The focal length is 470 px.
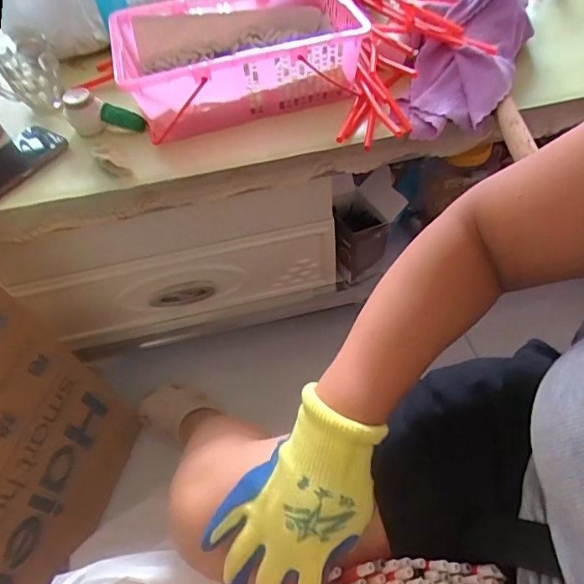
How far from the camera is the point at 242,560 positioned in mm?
364

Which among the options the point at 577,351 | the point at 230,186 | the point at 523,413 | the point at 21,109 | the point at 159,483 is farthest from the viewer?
the point at 159,483

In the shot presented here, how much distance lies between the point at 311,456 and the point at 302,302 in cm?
58.7

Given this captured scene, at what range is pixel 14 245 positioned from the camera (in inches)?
25.74

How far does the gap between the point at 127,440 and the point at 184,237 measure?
39.6 centimetres

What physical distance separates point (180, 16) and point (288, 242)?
0.366 m

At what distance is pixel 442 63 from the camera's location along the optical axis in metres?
0.626

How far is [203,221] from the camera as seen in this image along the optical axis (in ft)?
2.294

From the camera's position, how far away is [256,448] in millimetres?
470

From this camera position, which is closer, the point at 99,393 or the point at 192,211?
the point at 192,211

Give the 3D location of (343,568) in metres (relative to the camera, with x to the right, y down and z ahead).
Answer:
(0.042, 0.222, 0.376)

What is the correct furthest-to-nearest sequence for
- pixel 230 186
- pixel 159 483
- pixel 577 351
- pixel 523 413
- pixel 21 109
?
pixel 159 483 → pixel 21 109 → pixel 230 186 → pixel 523 413 → pixel 577 351

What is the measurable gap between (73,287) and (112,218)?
17.7 cm

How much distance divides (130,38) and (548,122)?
611mm

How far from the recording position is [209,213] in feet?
2.251

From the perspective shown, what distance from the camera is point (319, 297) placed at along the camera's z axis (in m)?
0.924

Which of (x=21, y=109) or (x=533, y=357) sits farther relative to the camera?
(x=21, y=109)

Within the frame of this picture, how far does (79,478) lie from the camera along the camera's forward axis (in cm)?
74.9

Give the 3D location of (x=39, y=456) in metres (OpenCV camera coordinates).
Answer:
(-0.351, 0.229, 0.661)

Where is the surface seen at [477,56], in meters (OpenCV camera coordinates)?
(0.241, -0.305, 0.600)

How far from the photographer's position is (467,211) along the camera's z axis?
1.133ft

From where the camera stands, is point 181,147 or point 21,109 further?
point 21,109

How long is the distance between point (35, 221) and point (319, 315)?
0.551 metres
